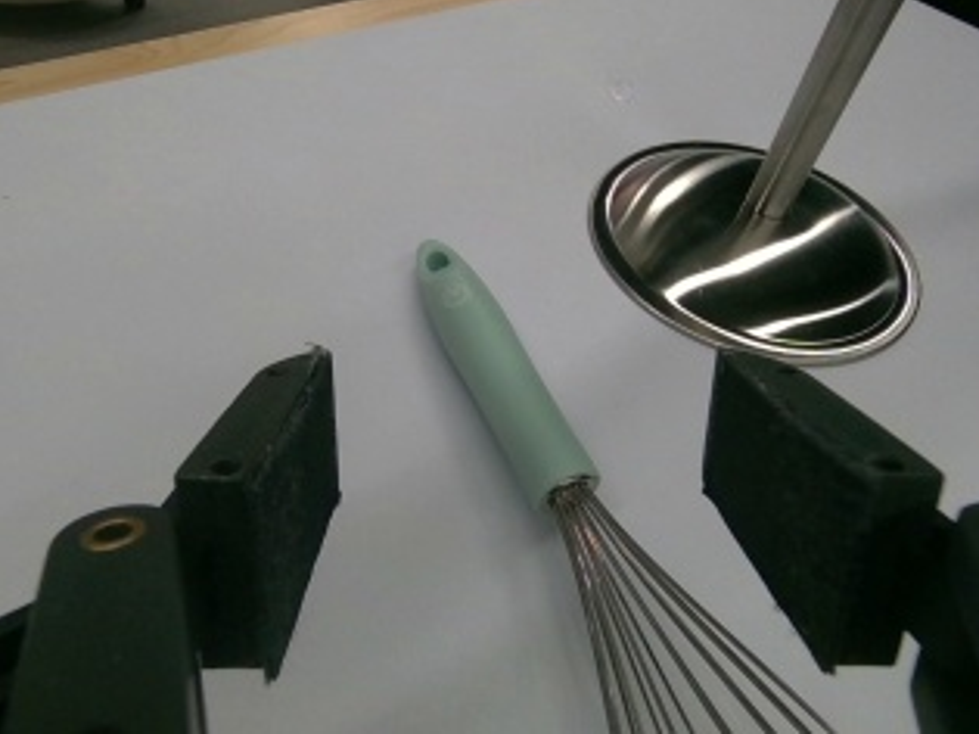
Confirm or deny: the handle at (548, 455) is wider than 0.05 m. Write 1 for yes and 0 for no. 0
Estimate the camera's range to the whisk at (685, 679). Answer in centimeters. 18.6 cm
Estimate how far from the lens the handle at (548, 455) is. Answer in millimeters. 200 mm
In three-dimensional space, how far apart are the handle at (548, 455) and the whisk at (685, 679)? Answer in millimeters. 72 mm
